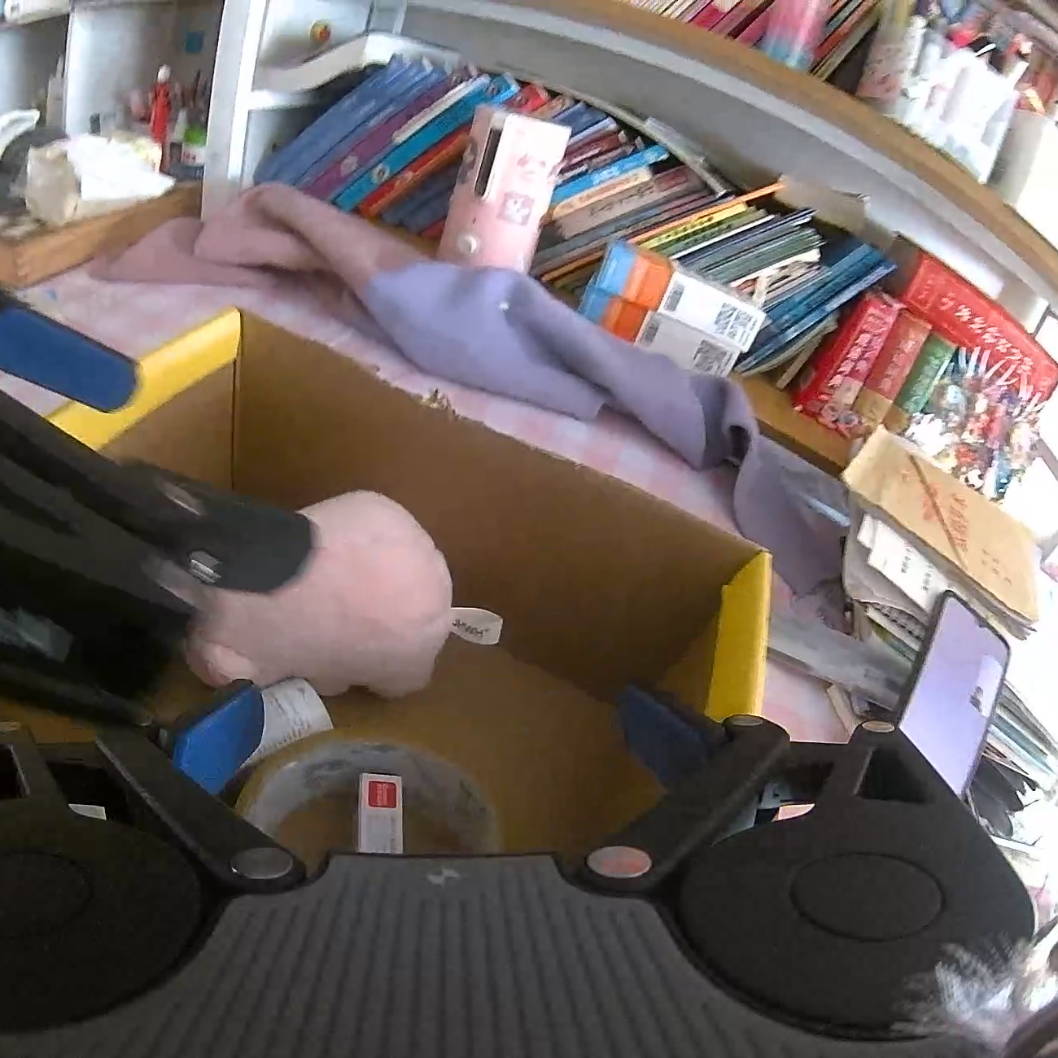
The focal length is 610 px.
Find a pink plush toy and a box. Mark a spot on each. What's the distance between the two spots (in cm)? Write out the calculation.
Pink plush toy: pixel (362, 615), depth ~ 21.6 cm
Box: pixel (14, 251), depth ~ 41.7 cm
Difference in the image plane ~ 47.7 cm
Depth difference = 41.7 - 21.6 = 20.1 cm
Distance = sqrt(difference in the image plane**2 + depth difference**2) = sqrt(47.7**2 + 20.1**2) = 51.8 cm
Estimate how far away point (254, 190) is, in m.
0.493
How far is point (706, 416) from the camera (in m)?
0.446
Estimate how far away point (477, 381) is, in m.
0.448
